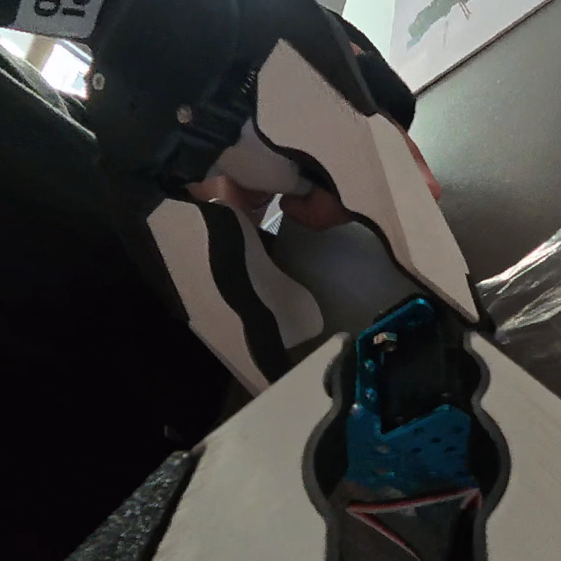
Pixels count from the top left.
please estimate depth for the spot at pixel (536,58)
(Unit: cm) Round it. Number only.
25
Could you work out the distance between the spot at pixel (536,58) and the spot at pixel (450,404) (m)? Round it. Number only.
0.19
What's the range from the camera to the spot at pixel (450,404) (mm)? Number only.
130
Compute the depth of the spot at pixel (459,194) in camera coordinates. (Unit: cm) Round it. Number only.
25
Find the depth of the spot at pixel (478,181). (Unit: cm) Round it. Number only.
24
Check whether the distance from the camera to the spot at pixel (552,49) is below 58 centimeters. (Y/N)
Y
